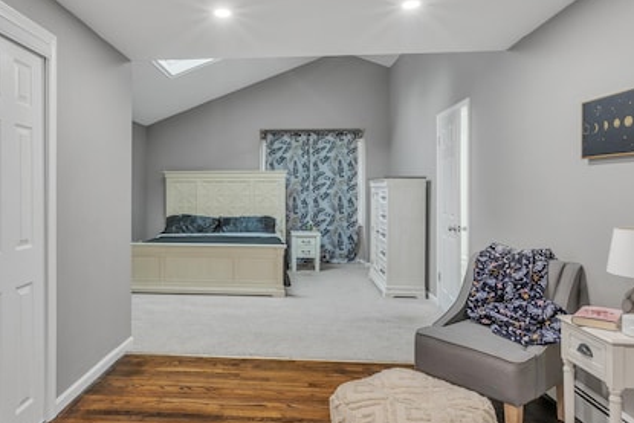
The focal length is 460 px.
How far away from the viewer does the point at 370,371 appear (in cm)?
325

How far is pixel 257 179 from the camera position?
732 cm

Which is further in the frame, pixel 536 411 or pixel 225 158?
pixel 225 158

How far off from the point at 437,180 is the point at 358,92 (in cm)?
308

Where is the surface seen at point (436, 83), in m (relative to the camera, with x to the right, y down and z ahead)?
(1.24, -1.39, 5.17)

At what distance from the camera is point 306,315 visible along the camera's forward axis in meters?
4.66

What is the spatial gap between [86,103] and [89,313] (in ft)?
4.29

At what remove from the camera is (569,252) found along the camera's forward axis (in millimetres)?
2829

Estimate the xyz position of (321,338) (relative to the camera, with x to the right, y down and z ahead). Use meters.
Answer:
(0.01, 1.06, 3.95)

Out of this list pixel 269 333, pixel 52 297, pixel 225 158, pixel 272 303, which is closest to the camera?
pixel 52 297

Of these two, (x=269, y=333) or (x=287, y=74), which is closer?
(x=269, y=333)

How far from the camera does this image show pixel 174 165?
7455 mm

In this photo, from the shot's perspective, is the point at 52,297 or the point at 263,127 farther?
the point at 263,127

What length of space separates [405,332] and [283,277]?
1841mm

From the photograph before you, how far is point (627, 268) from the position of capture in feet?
6.36

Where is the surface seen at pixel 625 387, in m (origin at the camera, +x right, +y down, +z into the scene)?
(1.08, 0.63, 1.85)

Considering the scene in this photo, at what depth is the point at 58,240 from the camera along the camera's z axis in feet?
7.73

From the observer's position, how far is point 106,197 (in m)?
2.96

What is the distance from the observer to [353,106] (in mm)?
7658

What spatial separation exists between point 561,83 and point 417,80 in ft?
10.3

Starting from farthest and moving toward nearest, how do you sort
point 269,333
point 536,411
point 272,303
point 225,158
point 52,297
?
point 225,158
point 272,303
point 269,333
point 536,411
point 52,297

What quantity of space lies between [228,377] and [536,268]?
1.98 meters

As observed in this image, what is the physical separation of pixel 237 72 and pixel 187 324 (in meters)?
3.87
